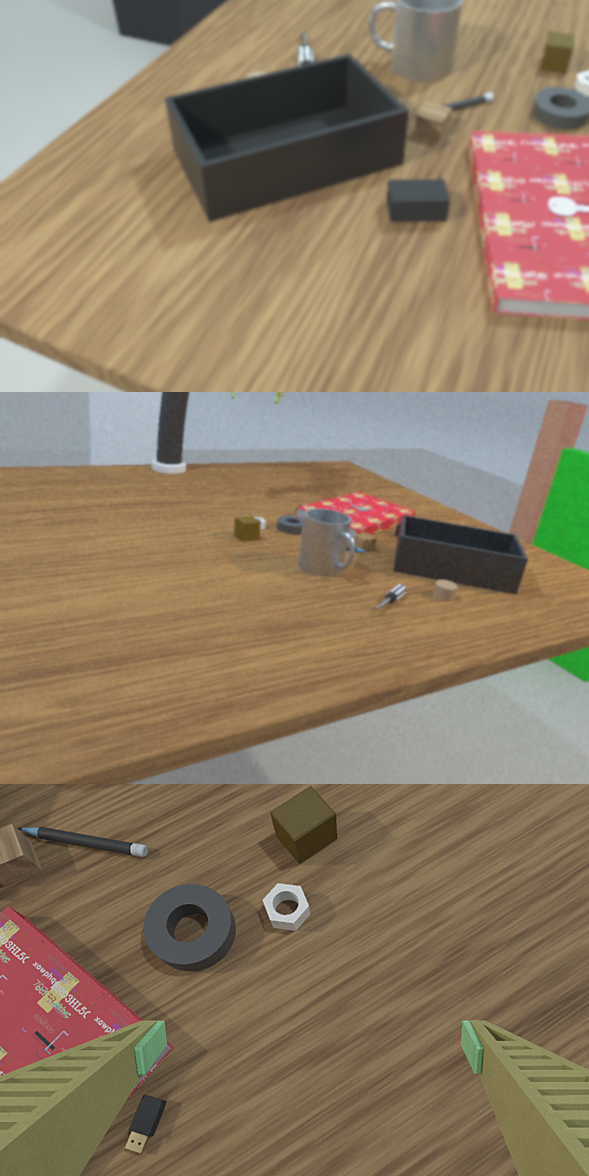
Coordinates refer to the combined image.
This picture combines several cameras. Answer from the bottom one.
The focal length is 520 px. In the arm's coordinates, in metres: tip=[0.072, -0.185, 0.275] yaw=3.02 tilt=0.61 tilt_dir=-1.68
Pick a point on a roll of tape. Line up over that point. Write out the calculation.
Roll of tape: pixel (176, 911)
Spot straight below the gripper: (336, 1089)
Offset right in the picture ~ -0.126 m
Offset up in the picture ~ 0.136 m
Picture right, in the arm's axes = (cos(yaw), sin(yaw)) = (cos(3.02), sin(3.02)) = (-0.993, 0.121)
Picture up, in the arm's axes = (-sin(yaw), cos(yaw)) = (-0.121, -0.993)
Move = offset right * picture right + offset up * picture up = -0.126 * (-0.993, 0.121) + 0.136 * (-0.121, -0.993) = (0.109, -0.150) m
New position = tip + move = (0.072, -0.185) + (0.109, -0.150) = (0.181, -0.335) m
Distance to move = sqrt(0.109**2 + (-0.150)**2) = 0.185 m
Lined up before moving (within 0.02 m)? 0.185 >= 0.02, so no
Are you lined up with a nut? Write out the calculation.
Nut: pixel (285, 895)
Spot straight below the gripper: (336, 1089)
Offset right in the picture ~ -0.042 m
Offset up in the picture ~ 0.153 m
Picture right, in the arm's axes = (cos(yaw), sin(yaw)) = (cos(3.02), sin(3.02)) = (-0.993, 0.121)
Picture up, in the arm's axes = (-sin(yaw), cos(yaw)) = (-0.121, -0.993)
Move = offset right * picture right + offset up * picture up = -0.042 * (-0.993, 0.121) + 0.153 * (-0.121, -0.993) = (0.023, -0.157) m
New position = tip + move = (0.072, -0.185) + (0.023, -0.157) = (0.095, -0.342) m
Distance to move = sqrt(0.023**2 + (-0.157)**2) = 0.159 m
Lined up (within 0.02 m)? 0.159 >= 0.02, so no
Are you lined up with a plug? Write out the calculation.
Plug: pixel (144, 1122)
Spot straight below the gripper: (336, 1089)
Offset right in the picture ~ -0.132 m
Offset up in the picture ~ -0.022 m
Picture right, in the arm's axes = (cos(yaw), sin(yaw)) = (cos(3.02), sin(3.02)) = (-0.993, 0.121)
Picture up, in the arm's axes = (-sin(yaw), cos(yaw)) = (-0.121, -0.993)
Move = offset right * picture right + offset up * picture up = -0.132 * (-0.993, 0.121) + (-0.022) * (-0.121, -0.993) = (0.134, 0.006) m
New position = tip + move = (0.072, -0.185) + (0.134, 0.006) = (0.206, -0.179) m
Distance to move = sqrt(0.134**2 + 0.006**2) = 0.134 m
Lined up (within 0.02 m)? 0.134 >= 0.02, so no
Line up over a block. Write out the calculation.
Block: pixel (304, 824)
Spot straight below the gripper: (336, 1089)
Offset right in the picture ~ -0.025 m
Offset up in the picture ~ 0.199 m
Picture right, in the arm's axes = (cos(yaw), sin(yaw)) = (cos(3.02), sin(3.02)) = (-0.993, 0.121)
Picture up, in the arm's axes = (-sin(yaw), cos(yaw)) = (-0.121, -0.993)
Move = offset right * picture right + offset up * picture up = -0.025 * (-0.993, 0.121) + 0.199 * (-0.121, -0.993) = (0.001, -0.201) m
New position = tip + move = (0.072, -0.185) + (0.001, -0.201) = (0.073, -0.386) m
Distance to move = sqrt(0.001**2 + (-0.201)**2) = 0.201 m
Lined up before moving (within 0.02 m)? 0.201 >= 0.02, so no
